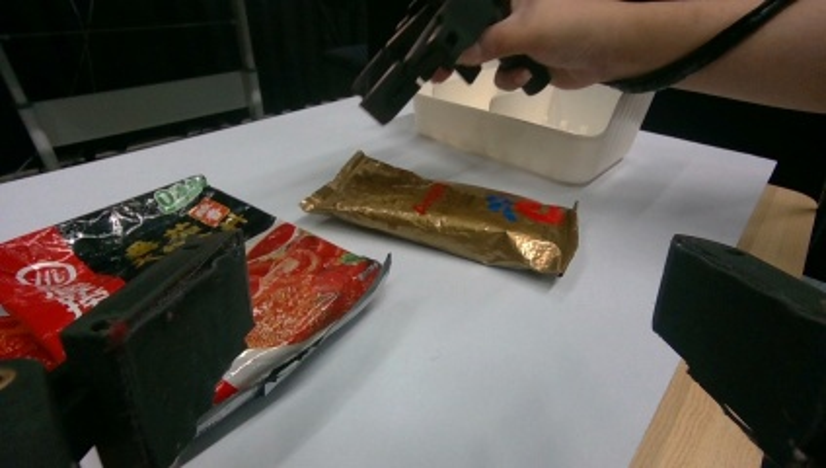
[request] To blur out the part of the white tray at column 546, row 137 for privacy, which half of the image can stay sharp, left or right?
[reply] left
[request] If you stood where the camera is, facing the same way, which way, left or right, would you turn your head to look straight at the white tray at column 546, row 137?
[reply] right
